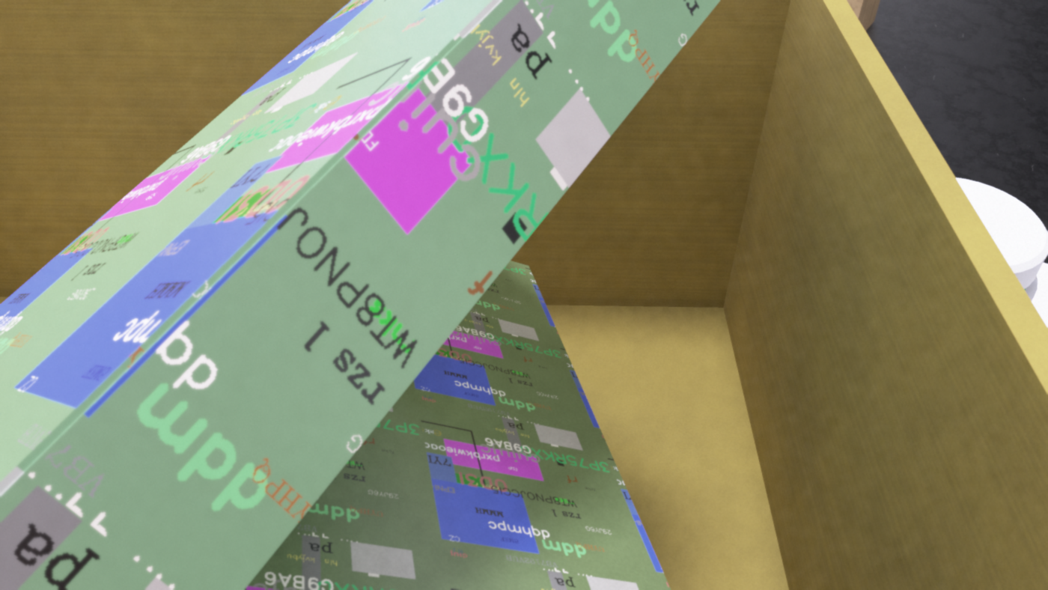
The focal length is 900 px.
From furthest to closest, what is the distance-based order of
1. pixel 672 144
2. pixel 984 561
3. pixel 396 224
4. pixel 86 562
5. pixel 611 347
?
pixel 611 347 → pixel 672 144 → pixel 984 561 → pixel 396 224 → pixel 86 562

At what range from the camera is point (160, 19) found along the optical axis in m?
0.334

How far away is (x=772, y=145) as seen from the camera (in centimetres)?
34.7

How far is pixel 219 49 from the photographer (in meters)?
0.342

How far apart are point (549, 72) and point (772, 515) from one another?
0.762 feet

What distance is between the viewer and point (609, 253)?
1.334 feet

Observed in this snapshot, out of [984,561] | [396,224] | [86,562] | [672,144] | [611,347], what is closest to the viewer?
[86,562]

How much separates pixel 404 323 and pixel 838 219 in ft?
0.576

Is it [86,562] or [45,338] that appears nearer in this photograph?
[86,562]

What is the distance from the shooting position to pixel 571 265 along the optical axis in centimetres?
41.2

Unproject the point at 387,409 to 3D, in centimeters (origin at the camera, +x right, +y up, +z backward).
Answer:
(-2.2, -1.8, -14.2)

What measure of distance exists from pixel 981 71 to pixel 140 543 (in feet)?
8.957

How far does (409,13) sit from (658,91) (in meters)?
0.171

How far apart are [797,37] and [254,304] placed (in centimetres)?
25.0

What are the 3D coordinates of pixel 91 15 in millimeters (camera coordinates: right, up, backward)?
(-160, 104, -333)

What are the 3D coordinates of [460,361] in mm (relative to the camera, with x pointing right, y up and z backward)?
(-19, -20, -270)

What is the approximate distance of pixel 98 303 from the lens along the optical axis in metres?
0.157

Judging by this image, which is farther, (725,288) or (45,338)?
(725,288)

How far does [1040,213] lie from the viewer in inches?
77.06

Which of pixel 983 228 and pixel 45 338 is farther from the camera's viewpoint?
pixel 983 228

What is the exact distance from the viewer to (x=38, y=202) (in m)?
0.390

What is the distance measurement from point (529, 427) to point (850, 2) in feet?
8.233

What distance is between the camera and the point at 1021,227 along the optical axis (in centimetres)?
32.7
